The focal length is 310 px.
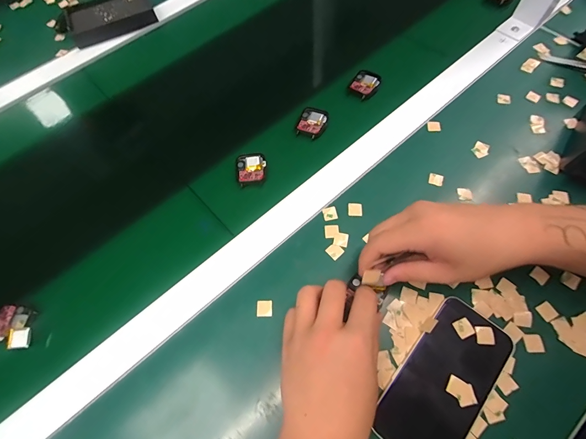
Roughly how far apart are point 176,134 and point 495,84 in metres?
0.923

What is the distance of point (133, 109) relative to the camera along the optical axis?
960 mm

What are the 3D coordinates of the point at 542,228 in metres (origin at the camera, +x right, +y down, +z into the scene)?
(0.205, 0.007, 0.255)

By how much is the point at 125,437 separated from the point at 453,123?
527 millimetres

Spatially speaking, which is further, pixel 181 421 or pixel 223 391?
pixel 223 391

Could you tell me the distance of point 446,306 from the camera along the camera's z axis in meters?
0.303

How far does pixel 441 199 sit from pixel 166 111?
3.039 ft

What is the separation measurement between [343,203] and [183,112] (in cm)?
85.7

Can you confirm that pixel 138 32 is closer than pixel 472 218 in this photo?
No

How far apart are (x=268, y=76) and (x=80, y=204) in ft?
2.263

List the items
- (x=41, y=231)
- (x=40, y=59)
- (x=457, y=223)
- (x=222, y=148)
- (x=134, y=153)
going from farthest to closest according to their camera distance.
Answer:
(x=222, y=148)
(x=134, y=153)
(x=41, y=231)
(x=40, y=59)
(x=457, y=223)

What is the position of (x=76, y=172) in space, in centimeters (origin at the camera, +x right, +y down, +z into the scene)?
(-63.1, -13.8, 90.7)

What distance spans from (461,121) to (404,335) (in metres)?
0.288

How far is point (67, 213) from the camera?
34.64 inches

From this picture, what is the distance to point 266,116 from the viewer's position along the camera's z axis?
1087mm

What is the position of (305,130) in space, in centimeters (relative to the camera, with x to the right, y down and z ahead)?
(1.6, -11.8, 41.0)

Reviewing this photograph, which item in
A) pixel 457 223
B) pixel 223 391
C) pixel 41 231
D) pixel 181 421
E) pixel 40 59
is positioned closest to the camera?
pixel 457 223

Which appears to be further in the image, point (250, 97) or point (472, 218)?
point (250, 97)

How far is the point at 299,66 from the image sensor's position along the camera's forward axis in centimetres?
95.8

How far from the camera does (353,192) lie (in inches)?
14.36

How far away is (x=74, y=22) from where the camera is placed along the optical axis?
0.518 m

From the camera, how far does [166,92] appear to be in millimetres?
979

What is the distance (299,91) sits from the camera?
1.021 metres
